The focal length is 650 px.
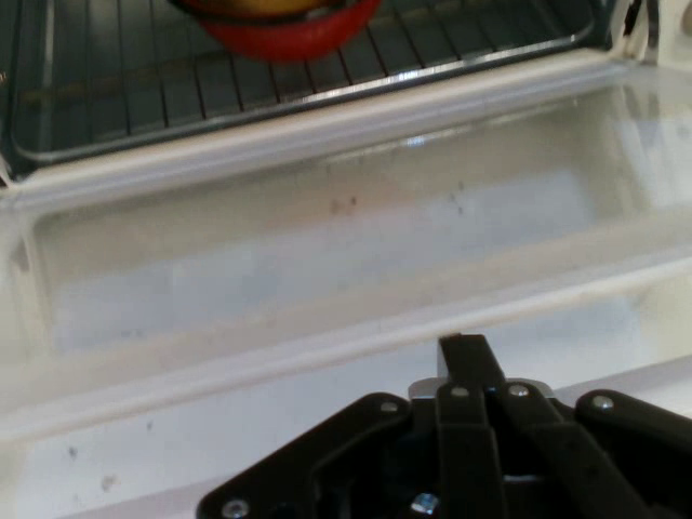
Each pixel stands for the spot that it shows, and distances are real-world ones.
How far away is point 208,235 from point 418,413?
301 millimetres

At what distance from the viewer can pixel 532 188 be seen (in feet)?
1.381

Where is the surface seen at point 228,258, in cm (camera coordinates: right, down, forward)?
(-7.4, 0.0, 41.0)

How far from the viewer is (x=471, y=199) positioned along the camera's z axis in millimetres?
419

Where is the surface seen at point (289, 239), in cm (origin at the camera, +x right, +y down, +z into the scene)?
(-3.6, -1.2, 41.4)

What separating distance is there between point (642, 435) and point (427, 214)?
0.979ft

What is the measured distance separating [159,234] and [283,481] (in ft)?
1.070

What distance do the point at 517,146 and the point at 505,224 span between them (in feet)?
0.181

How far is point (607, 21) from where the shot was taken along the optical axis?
0.382 metres

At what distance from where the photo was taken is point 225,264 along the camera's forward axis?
40.9 centimetres

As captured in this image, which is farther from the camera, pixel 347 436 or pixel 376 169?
pixel 376 169

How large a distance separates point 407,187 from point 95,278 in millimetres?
203

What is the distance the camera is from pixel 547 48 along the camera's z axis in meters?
0.392

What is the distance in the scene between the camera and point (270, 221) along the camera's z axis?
41.7 centimetres

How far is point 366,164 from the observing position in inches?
16.78

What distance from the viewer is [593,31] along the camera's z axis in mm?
394

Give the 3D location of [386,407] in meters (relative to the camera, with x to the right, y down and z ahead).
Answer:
(0.008, 0.030, 0.132)

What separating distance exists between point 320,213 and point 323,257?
0.030m

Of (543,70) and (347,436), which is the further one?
(543,70)

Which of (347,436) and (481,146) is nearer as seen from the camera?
(347,436)

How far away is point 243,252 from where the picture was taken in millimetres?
411
